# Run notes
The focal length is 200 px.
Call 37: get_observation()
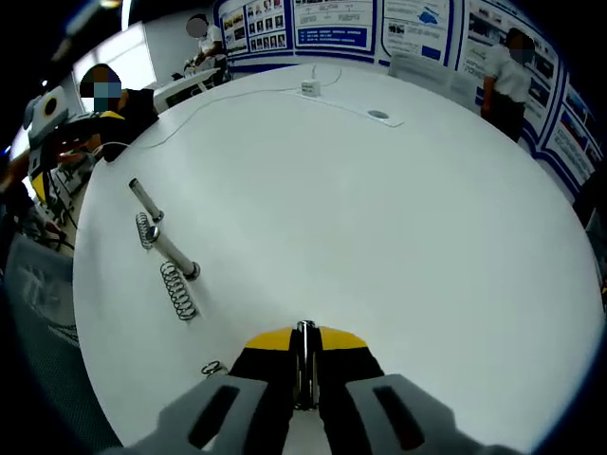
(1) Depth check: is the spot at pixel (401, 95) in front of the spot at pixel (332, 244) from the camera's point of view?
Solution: No
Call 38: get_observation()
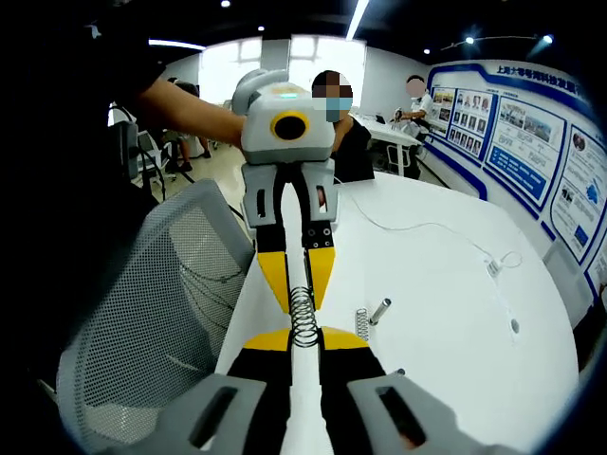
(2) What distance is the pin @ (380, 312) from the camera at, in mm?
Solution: Roughly 245 millimetres from the viewpoint.
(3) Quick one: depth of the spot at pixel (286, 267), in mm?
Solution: 147 millimetres or so.
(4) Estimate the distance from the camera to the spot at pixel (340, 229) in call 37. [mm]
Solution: I'd say 164 millimetres.
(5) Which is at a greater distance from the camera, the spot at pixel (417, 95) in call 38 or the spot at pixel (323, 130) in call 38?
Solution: The spot at pixel (417, 95) in call 38 is further.
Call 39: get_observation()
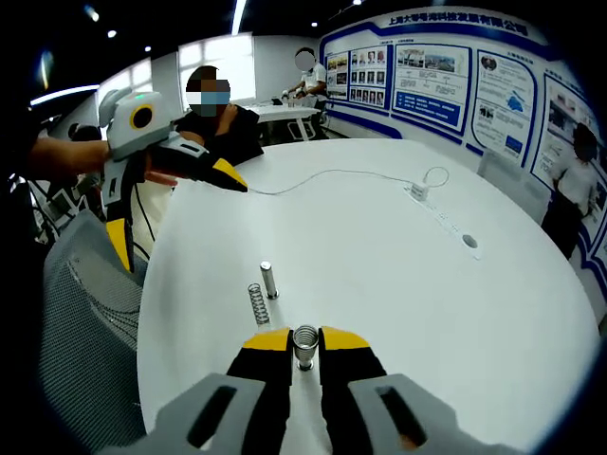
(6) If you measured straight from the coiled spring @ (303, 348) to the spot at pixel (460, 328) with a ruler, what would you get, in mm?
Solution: Around 226 millimetres.
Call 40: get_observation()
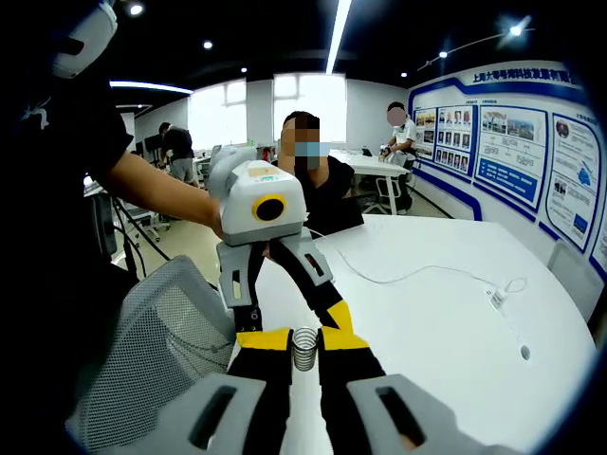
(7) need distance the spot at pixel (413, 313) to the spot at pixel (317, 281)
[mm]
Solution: Best guess: 282 millimetres.
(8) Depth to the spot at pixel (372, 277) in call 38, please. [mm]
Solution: The spot at pixel (372, 277) in call 38 sits about 342 millimetres away.
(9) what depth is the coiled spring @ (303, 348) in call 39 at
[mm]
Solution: About 105 millimetres from the camera.
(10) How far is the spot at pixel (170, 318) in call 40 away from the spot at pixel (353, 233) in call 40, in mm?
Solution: It's about 549 millimetres.
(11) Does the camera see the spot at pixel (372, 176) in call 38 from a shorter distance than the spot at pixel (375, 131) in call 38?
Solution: Yes
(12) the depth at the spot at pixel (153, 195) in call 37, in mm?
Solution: The camera is 208 millimetres from the spot at pixel (153, 195) in call 37.
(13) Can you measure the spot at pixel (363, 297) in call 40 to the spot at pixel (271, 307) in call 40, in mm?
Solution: Roughly 186 millimetres in a straight line.
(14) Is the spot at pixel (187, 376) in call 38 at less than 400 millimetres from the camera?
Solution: Yes
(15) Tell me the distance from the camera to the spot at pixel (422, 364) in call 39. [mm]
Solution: Roughly 161 millimetres.
